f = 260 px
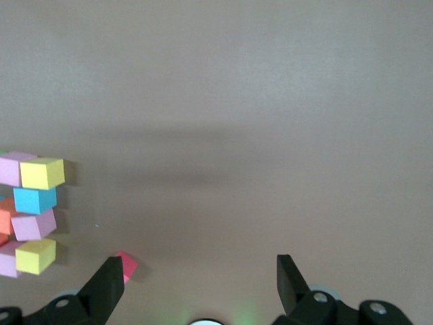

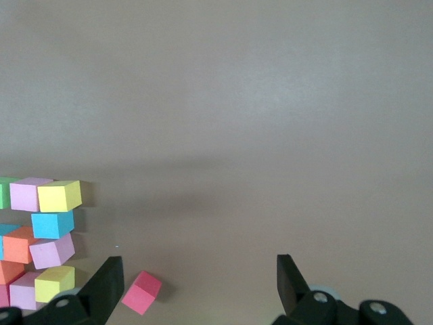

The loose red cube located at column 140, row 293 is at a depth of 60.6 centimeters.
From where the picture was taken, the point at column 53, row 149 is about 62.1 centimeters away.
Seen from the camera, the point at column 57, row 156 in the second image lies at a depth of 62.3 centimeters.
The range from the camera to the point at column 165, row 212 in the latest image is 63.1 centimeters.
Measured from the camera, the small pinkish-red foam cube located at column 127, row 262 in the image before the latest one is 67.2 centimeters away.
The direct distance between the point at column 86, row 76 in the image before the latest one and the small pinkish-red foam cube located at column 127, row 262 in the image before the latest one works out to 46.6 centimeters.
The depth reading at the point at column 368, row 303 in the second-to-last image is 9.9 centimeters.
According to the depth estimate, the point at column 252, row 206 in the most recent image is 61.7 centimeters from the camera.
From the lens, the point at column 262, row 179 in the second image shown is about 60.6 centimeters away.
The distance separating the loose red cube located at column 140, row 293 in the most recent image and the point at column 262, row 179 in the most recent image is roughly 38.6 centimeters.
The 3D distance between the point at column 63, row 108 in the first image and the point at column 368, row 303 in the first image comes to 68.5 centimeters.
